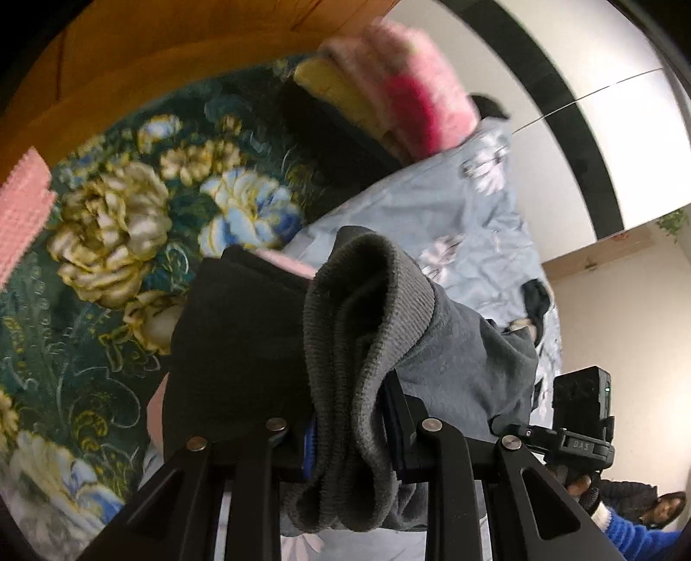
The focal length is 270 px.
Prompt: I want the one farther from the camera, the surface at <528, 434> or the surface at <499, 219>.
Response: the surface at <499, 219>

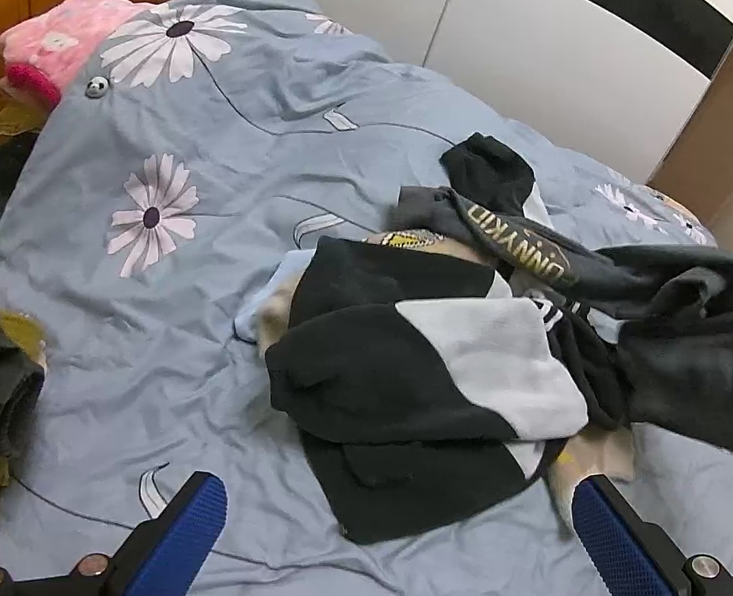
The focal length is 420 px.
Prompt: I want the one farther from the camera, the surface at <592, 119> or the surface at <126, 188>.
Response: the surface at <592, 119>

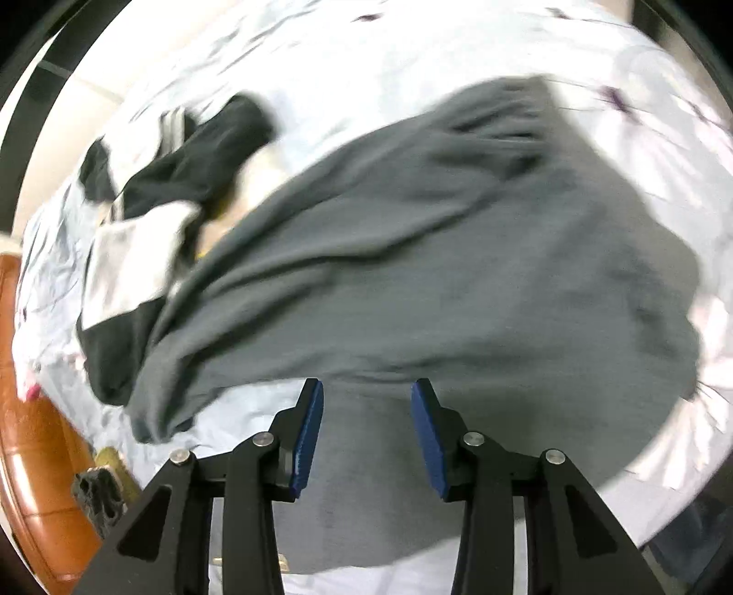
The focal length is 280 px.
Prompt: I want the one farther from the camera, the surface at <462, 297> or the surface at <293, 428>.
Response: the surface at <462, 297>

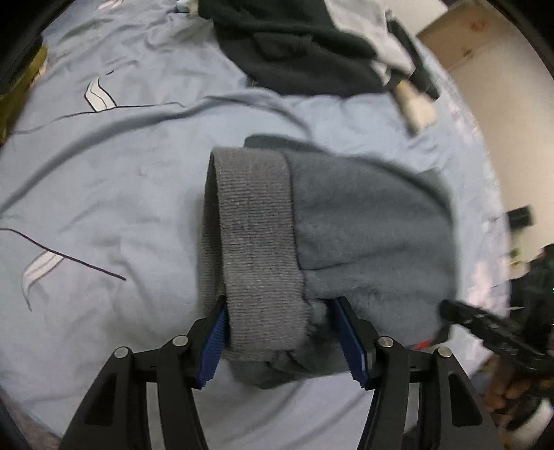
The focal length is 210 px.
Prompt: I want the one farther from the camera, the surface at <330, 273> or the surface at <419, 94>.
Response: the surface at <419, 94>

